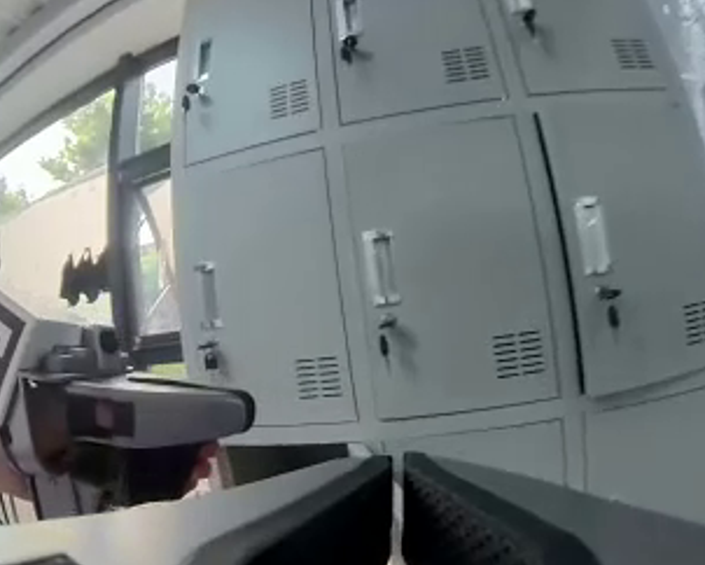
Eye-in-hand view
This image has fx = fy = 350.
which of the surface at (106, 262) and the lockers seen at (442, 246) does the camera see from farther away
surface at (106, 262)

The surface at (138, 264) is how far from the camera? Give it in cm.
158.0

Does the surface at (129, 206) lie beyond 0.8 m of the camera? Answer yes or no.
yes

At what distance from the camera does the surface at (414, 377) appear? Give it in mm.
481

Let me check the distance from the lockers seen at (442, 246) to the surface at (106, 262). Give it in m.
1.704

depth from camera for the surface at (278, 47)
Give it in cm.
56.3

